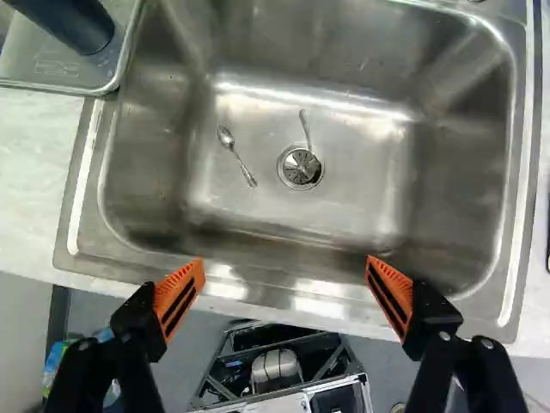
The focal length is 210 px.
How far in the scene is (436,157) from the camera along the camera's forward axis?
1.304ft

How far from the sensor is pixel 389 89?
17.17 inches

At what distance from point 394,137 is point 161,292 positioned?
533 mm

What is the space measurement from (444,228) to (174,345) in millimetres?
1325

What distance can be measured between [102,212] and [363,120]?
1.709 feet

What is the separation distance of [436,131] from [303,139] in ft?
0.888

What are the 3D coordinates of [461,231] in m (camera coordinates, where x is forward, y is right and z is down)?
(0.320, 0.281, 0.024)

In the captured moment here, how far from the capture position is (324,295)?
0.266 meters

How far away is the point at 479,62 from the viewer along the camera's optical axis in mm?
314

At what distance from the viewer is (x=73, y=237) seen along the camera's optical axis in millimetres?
267

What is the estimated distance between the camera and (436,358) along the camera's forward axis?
93mm

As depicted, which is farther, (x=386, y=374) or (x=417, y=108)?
(x=386, y=374)

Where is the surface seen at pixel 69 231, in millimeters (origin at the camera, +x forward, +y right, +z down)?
(266, -282, 22)

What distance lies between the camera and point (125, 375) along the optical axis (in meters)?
0.087

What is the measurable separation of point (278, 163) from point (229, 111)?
16.2cm

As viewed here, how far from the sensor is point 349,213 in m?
0.477

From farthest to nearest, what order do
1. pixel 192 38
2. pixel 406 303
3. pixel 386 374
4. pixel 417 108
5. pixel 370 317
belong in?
pixel 386 374 → pixel 417 108 → pixel 192 38 → pixel 370 317 → pixel 406 303

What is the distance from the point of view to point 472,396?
95mm

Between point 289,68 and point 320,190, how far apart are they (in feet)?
0.881

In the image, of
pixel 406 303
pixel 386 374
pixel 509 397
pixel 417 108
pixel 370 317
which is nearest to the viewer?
pixel 509 397

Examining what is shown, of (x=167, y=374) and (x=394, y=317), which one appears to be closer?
(x=394, y=317)

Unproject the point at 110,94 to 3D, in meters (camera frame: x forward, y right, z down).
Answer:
(0.266, -0.228, -0.160)

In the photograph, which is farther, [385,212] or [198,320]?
[198,320]
